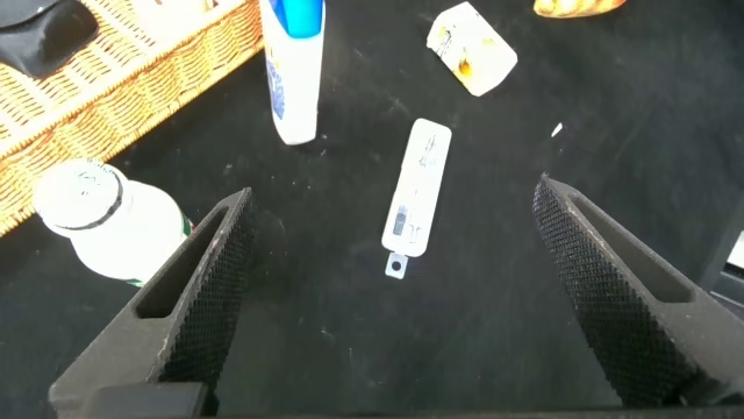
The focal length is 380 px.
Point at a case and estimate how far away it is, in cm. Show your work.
Position in the image: (420, 185)
Opposite edges: (393, 195), (436, 204)
Size in the image = √((436 − 393)² + (204 − 195)²) = 44 px
True size ≈ 3.8 cm
Distance from the camera = focal length × true size ÷ size in the image = 380 × 3.8 ÷ 44 = 32.8 cm
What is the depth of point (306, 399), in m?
0.258
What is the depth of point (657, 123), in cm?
40.6
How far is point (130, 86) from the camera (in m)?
0.269
